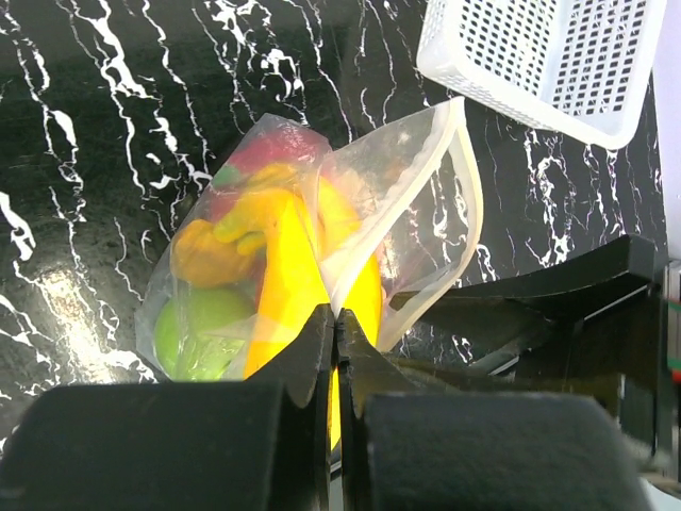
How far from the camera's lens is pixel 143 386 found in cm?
3.5

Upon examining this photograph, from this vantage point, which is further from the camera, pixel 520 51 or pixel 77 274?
pixel 520 51

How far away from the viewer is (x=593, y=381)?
0.14 m

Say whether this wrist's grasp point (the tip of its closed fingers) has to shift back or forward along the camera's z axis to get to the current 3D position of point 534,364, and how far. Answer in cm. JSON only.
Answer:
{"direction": "forward", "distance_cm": 6.2}

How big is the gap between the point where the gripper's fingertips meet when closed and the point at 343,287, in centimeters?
1.4

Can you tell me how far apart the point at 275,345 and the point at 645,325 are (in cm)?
14.0

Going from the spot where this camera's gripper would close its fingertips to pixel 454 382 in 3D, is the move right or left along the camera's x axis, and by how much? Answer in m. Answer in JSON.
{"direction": "right", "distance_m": 0.051}

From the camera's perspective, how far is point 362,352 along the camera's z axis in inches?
3.93

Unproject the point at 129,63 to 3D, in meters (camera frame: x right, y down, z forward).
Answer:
(-0.169, -0.156, 0.326)

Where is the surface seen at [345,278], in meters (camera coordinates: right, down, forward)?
(0.001, 0.007, 0.142)

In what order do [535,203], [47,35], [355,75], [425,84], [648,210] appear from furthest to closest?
[648,210], [535,203], [425,84], [355,75], [47,35]

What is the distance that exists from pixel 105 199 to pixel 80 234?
0.03 m

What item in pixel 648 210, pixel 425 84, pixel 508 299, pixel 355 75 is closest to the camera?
pixel 508 299

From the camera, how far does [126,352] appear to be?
34.8 cm

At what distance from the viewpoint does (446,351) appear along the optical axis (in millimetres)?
498

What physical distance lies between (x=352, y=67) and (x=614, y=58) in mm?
301

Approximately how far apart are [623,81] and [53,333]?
0.61 meters

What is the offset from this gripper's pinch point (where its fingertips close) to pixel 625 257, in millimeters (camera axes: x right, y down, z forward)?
(111, -20, 9)

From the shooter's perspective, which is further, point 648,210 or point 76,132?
point 648,210

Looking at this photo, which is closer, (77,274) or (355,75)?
(77,274)

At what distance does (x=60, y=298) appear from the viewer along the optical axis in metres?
0.32

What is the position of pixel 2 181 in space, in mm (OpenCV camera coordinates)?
(-248, -57, 300)

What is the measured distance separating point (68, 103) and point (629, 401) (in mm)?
386

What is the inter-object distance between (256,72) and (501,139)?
300 millimetres

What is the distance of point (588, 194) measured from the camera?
1.898 feet

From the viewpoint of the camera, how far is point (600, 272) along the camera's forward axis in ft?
0.54

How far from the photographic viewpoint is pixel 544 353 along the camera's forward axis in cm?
20.7
